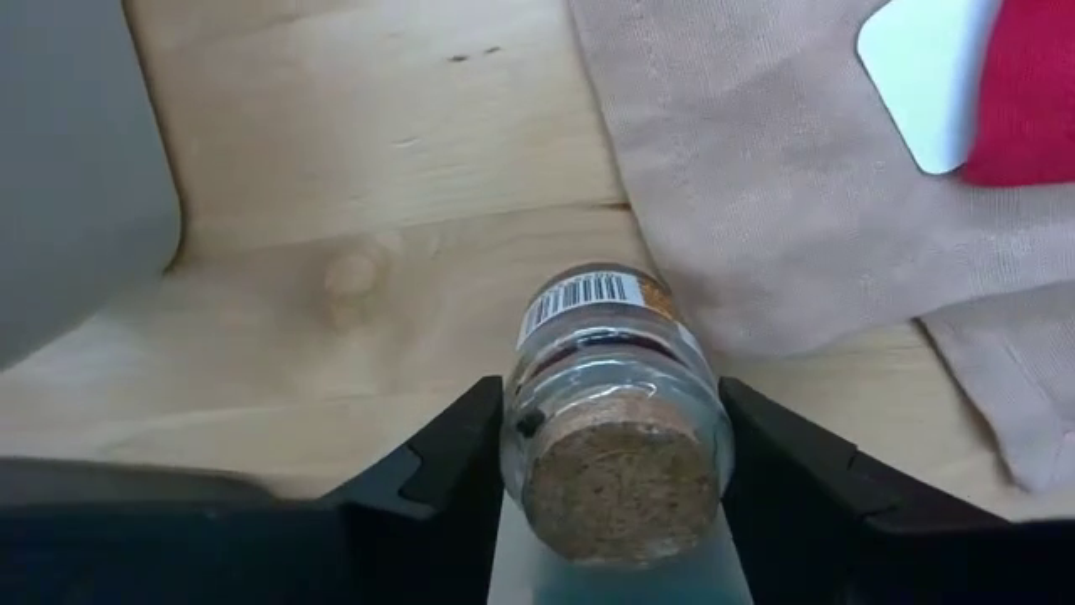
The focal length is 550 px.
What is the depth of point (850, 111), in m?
0.107
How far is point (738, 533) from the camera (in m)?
0.087
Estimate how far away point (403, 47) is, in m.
0.119
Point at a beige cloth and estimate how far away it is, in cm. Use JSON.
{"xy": [818, 244], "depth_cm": 11.8}
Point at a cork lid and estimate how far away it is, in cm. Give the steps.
Location: (622, 489)
Opposite edges: (528, 478), (718, 478)
Size in pixels = 718 - 528 = 190 px
True size ≈ 2.8 cm
Distance = focal length · true size / size in pixels = 550 · 2.8 / 190 = 8.1 cm
